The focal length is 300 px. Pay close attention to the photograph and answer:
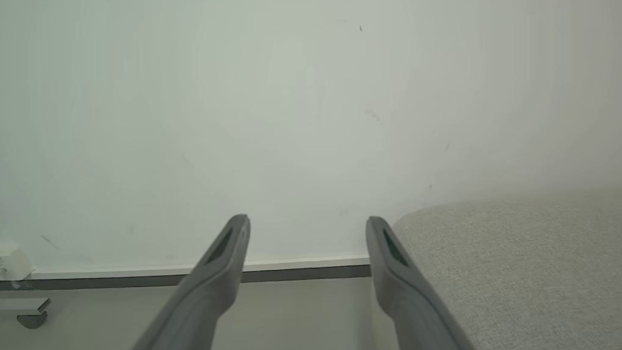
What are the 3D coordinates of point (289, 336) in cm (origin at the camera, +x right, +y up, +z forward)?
(-5.0, -36.5, 63.4)

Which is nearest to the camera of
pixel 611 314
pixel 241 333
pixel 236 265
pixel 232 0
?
pixel 236 265

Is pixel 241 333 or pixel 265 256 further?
pixel 265 256

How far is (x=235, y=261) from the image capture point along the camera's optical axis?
0.287ft

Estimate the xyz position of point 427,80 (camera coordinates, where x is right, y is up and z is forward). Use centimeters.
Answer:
(22.7, 18.4, 59.6)

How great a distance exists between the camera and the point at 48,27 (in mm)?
593

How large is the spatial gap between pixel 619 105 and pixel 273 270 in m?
0.854

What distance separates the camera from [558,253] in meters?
0.286

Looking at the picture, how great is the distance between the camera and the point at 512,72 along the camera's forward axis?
580 mm

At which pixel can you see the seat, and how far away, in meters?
(561, 279), 0.257 meters

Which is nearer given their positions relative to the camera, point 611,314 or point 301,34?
point 611,314

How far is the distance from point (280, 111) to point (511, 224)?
0.460 metres

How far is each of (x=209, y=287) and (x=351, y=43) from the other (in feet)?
1.914

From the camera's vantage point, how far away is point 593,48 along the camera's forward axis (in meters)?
0.554

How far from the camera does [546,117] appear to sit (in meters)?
0.606

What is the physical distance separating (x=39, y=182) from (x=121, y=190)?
0.712 feet

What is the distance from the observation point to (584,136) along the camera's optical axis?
0.615 m

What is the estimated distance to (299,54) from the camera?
59.3 cm
